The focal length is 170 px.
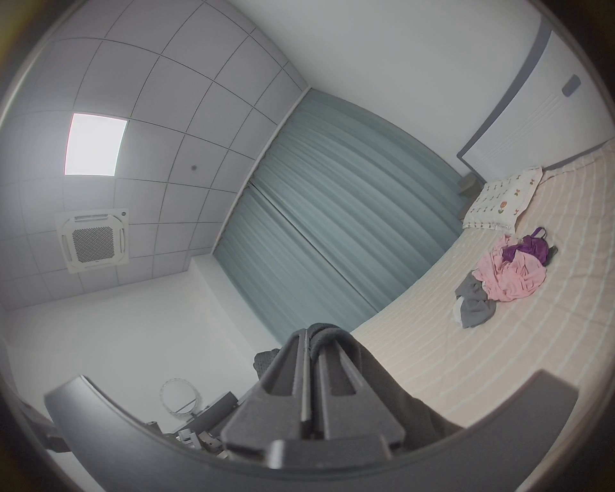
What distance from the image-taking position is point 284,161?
2114mm

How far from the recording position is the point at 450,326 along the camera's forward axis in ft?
1.77

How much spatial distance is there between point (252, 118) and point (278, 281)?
221.4 centimetres

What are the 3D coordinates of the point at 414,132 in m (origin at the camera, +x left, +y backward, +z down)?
(-1.088, -1.284, -1.145)

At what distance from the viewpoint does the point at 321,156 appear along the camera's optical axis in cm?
187.9

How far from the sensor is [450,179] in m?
1.29

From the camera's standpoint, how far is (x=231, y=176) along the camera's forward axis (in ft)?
7.09

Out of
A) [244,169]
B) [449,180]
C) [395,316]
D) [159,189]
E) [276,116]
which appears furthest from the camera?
[244,169]

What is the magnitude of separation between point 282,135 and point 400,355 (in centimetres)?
268.5

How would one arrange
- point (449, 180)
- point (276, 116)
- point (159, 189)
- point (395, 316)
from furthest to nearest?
1. point (276, 116)
2. point (159, 189)
3. point (449, 180)
4. point (395, 316)

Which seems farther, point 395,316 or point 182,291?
point 182,291

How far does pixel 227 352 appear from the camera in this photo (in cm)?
216.3

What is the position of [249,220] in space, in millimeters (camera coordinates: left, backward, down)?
(894, -2494, -405)

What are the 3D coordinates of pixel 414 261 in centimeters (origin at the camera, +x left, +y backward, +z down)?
(-112.6, -154.4, 15.6)

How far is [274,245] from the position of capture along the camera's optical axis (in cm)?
232.2

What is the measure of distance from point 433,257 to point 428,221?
0.37 meters

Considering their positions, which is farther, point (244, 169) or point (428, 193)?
point (244, 169)

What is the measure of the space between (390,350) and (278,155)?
246.7cm

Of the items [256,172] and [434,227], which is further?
[256,172]

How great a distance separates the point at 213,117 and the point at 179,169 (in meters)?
0.70

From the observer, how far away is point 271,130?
203.2 cm

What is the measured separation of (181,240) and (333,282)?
93.62 inches

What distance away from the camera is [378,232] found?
169.1cm
